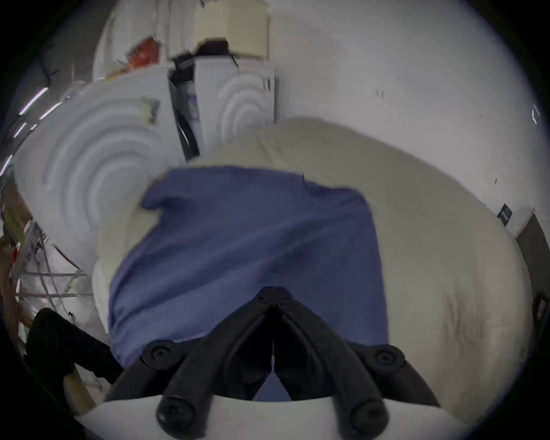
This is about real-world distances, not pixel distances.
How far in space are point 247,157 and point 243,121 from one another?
0.388 meters

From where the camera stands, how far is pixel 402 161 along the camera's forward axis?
0.498 meters

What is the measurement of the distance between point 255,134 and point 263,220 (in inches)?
17.19

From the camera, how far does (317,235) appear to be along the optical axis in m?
0.236

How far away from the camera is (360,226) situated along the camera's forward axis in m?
0.249

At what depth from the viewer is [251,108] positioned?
647mm

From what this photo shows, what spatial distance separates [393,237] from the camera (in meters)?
0.235

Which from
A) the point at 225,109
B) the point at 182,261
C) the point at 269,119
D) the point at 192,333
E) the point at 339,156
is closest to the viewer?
the point at 192,333

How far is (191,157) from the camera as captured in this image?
1.862 feet

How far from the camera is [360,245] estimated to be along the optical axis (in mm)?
223

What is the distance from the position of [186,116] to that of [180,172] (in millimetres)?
335

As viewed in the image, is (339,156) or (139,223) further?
(339,156)

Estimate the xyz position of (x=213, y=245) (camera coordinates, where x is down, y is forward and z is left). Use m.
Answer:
(0.035, 0.218, 0.087)

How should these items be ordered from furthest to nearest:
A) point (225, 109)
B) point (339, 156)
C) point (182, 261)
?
1. point (225, 109)
2. point (339, 156)
3. point (182, 261)

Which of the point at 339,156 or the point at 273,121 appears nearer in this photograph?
the point at 339,156

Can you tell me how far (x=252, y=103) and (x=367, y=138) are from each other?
576 mm

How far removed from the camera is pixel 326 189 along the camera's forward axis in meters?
0.306

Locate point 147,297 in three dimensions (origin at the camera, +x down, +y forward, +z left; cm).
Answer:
(10.4, 15.8, 17.2)

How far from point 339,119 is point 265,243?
0.928 meters

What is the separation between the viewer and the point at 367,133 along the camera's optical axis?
2.456 ft

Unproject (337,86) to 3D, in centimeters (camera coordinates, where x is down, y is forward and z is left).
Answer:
(-74.7, 66.2, -34.4)

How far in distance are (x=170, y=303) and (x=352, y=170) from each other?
0.465 metres

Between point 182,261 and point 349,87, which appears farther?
point 349,87
